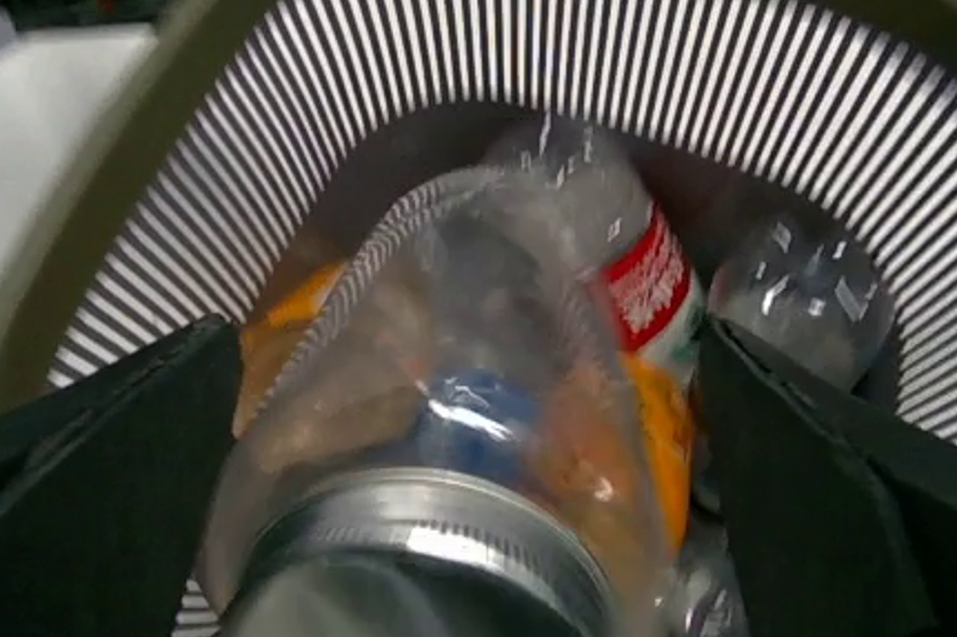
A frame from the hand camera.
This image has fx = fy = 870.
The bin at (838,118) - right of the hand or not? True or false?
True

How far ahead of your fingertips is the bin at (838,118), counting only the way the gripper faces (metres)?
0.126 m

